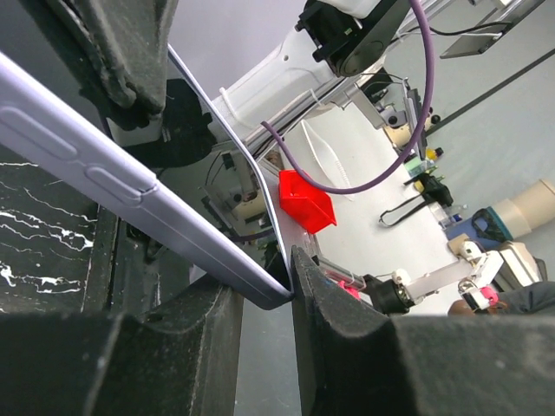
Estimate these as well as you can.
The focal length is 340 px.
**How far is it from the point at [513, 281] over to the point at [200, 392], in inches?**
90.9 in.

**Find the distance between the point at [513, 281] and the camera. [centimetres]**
188.4 cm.

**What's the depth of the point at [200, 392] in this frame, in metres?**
0.065 m.

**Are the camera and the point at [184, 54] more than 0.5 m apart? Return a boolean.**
True

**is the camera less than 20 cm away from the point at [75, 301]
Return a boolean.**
False

